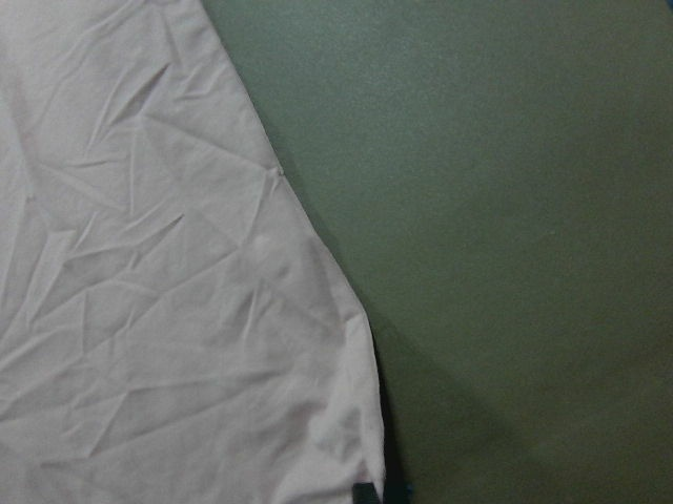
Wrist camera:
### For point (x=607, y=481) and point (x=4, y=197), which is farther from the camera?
point (x=4, y=197)

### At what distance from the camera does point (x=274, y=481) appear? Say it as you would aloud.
seven inches

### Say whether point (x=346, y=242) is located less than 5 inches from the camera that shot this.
no

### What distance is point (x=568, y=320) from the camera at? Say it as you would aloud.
seven inches

